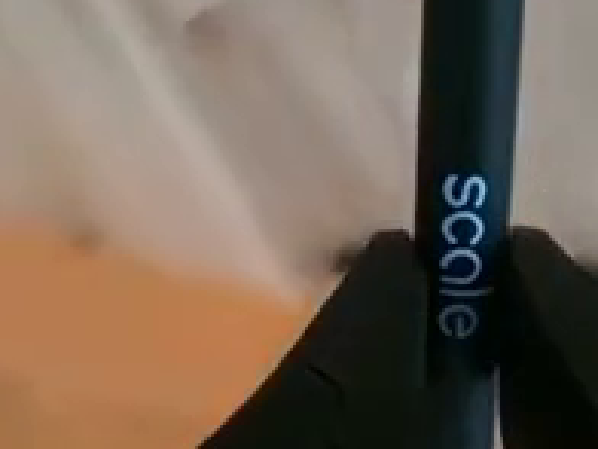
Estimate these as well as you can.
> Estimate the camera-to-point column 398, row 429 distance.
6.5 centimeters
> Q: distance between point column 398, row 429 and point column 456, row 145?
3.7 centimeters
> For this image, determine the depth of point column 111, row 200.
28.4 centimeters
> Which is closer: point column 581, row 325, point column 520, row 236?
point column 581, row 325
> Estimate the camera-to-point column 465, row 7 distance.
9.0 centimeters
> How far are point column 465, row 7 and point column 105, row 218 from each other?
20.9 centimeters
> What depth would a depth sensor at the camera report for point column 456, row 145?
9.4 centimeters
